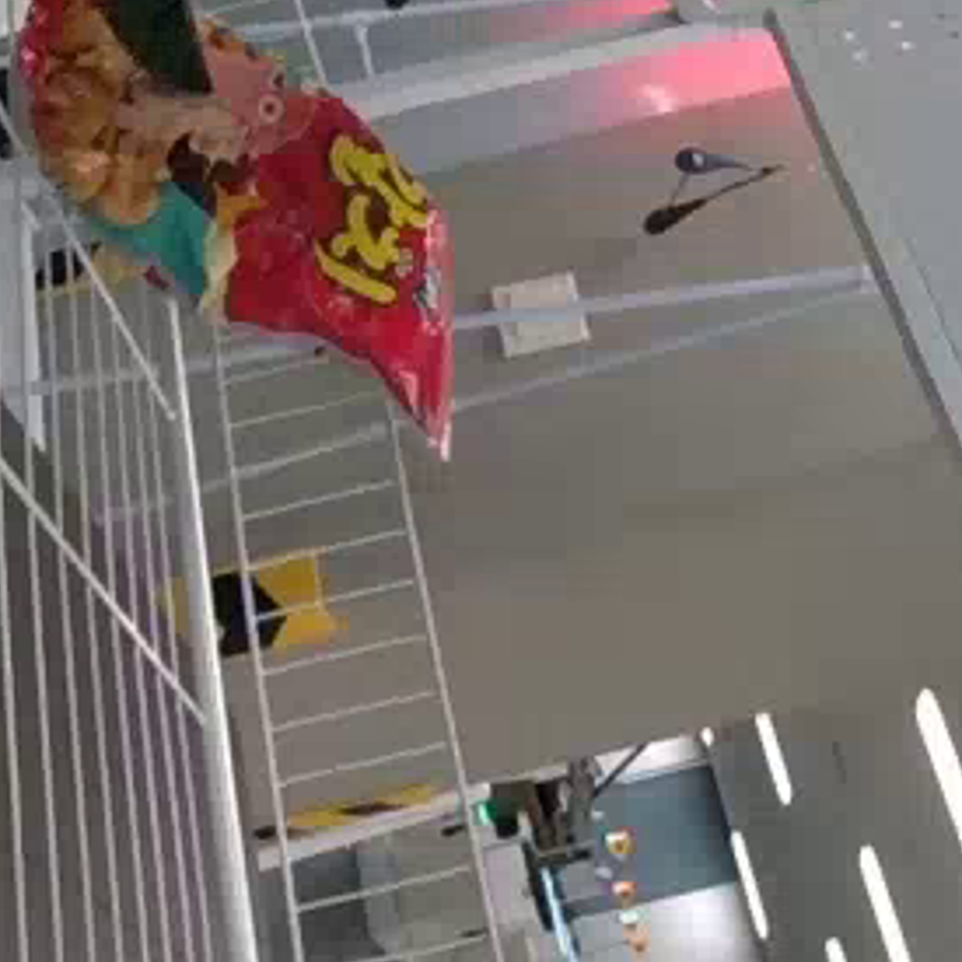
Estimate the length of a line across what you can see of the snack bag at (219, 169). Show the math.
Real span ≈ 21.1 cm
Opposite edges: (21, 28), (448, 333)
Span in pixels = √((448 - 21)² + (333 - 28)²) = 525 px
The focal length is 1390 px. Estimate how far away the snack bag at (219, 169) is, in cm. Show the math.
Distance = focal length · real span / span in pixels = 1390 · 21.1 / 525 = 55.9 cm
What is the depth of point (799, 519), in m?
1.869
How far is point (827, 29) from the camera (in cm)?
72.1
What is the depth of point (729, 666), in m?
2.242
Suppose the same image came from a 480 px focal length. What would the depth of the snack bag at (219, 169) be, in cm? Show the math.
Distance = focal length · real span / span in pixels = 480 · 21.1 / 525 = 19.3 cm
